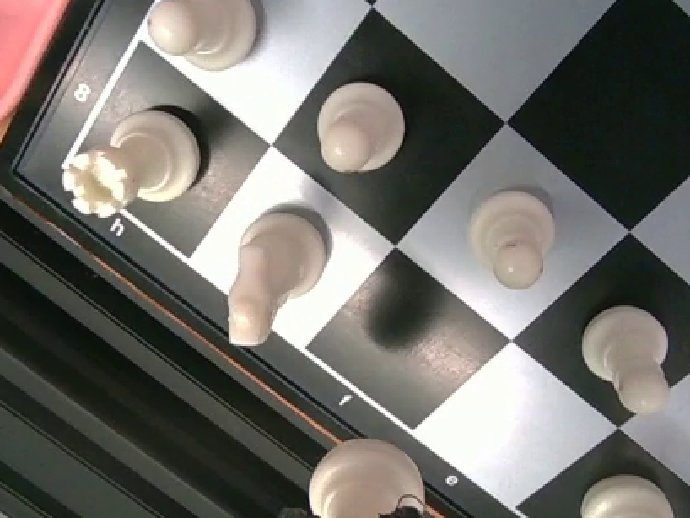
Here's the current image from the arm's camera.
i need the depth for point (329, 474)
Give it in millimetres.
~107 millimeters
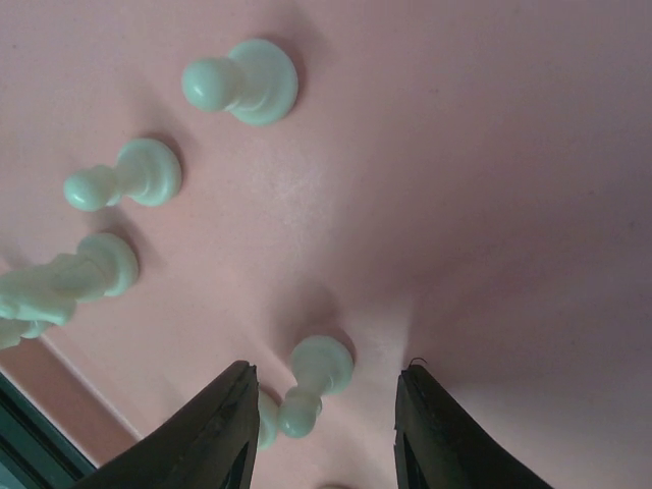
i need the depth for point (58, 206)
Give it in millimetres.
~110 millimeters
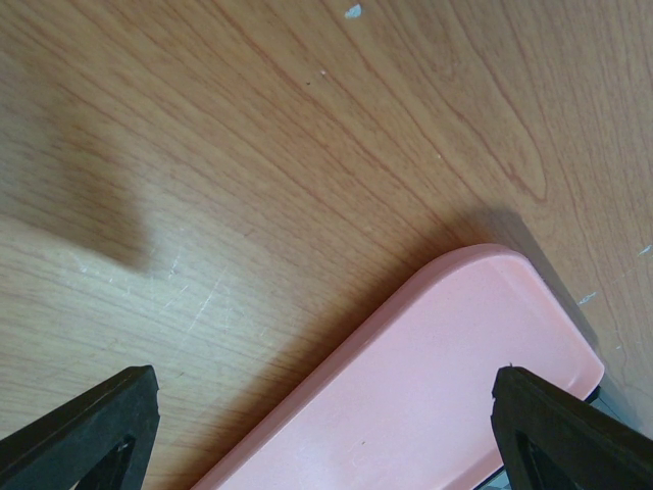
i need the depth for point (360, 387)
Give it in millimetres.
~178 millimeters
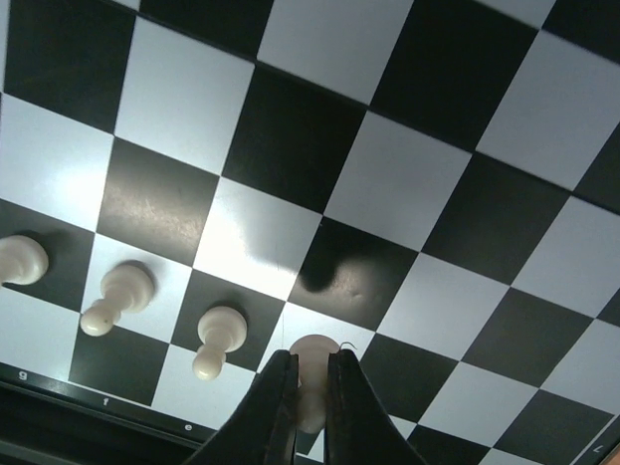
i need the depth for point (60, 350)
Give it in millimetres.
~138 millimeters
